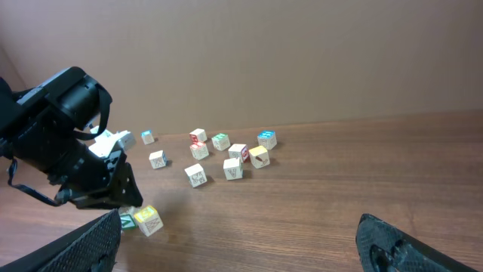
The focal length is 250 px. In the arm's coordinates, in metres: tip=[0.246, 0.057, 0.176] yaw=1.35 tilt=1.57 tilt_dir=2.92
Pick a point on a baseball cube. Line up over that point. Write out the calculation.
Baseball cube: pixel (146, 216)
Where the gripper would land: below the image
Gap right in the image ~ -0.179 m
Gap up in the image ~ 0.212 m
Image right, in the arm's axes = (cos(yaw), sin(yaw)) = (cos(1.35), sin(1.35)) = (0.219, 0.976)
Image up, in the arm's axes = (-sin(yaw), cos(yaw)) = (-0.976, 0.219)
Move = gap right * image right + gap up * image up = -0.179 * (0.219, 0.976) + 0.212 * (-0.976, 0.219) = (-0.246, -0.128) m
Goal = tip + move = (0.246, 0.057) + (-0.246, -0.128) = (0.000, -0.071) m
Length of the move = sqrt((-0.246)**2 + (-0.128)**2) = 0.277 m
Lined up before moving (within 0.02 m)? 0.277 >= 0.02, so no
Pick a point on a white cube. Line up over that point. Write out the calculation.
White cube: pixel (195, 172)
Where the gripper would land: below the image
Gap right in the image ~ -0.121 m
Gap up in the image ~ 0.314 m
Image right, in the arm's axes = (cos(yaw), sin(yaw)) = (cos(1.35), sin(1.35)) = (0.219, 0.976)
Image up, in the arm's axes = (-sin(yaw), cos(yaw)) = (-0.976, 0.219)
Move = gap right * image right + gap up * image up = -0.121 * (0.219, 0.976) + 0.314 * (-0.976, 0.219) = (-0.333, -0.049) m
Goal = tip + move = (0.246, 0.057) + (-0.333, -0.049) = (-0.087, 0.008) m
Length of the move = sqrt((-0.333)**2 + (-0.049)**2) = 0.337 m
Lined up before moving (within 0.02 m)? 0.337 >= 0.02, so no
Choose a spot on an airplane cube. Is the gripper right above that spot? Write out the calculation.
Airplane cube: pixel (238, 149)
Where the gripper would land: below the image
Gap right in the image ~ -0.037 m
Gap up in the image ~ 0.372 m
Image right, in the arm's axes = (cos(yaw), sin(yaw)) = (cos(1.35), sin(1.35)) = (0.219, 0.976)
Image up, in the arm's axes = (-sin(yaw), cos(yaw)) = (-0.976, 0.219)
Move = gap right * image right + gap up * image up = -0.037 * (0.219, 0.976) + 0.372 * (-0.976, 0.219) = (-0.371, 0.045) m
Goal = tip + move = (0.246, 0.057) + (-0.371, 0.045) = (-0.125, 0.102) m
Length of the move = sqrt((-0.371)**2 + 0.045**2) = 0.374 m
Lined up (within 0.02 m)? 0.374 >= 0.02, so no
